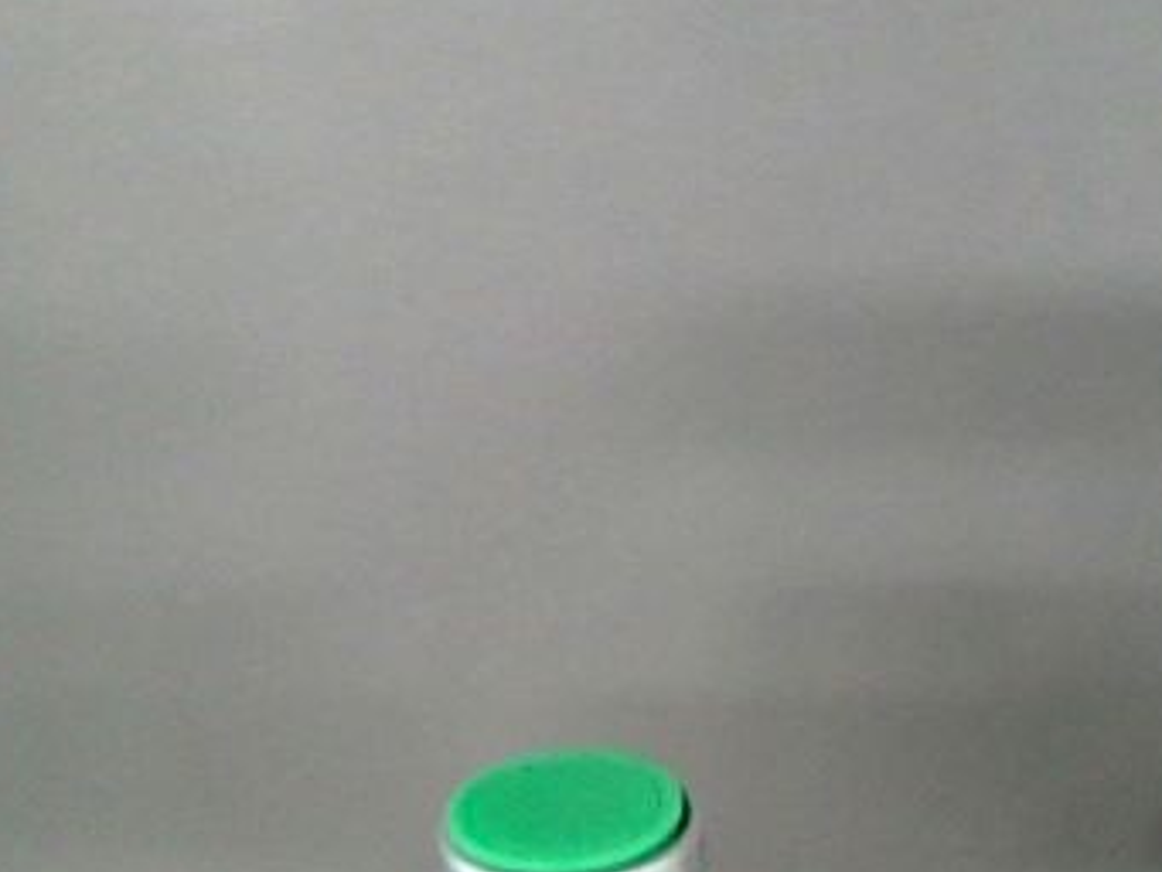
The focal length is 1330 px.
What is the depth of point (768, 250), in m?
0.26
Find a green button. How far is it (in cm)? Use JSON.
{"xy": [574, 815], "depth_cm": 13.2}
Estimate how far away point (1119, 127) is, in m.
0.25
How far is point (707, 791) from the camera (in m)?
0.30
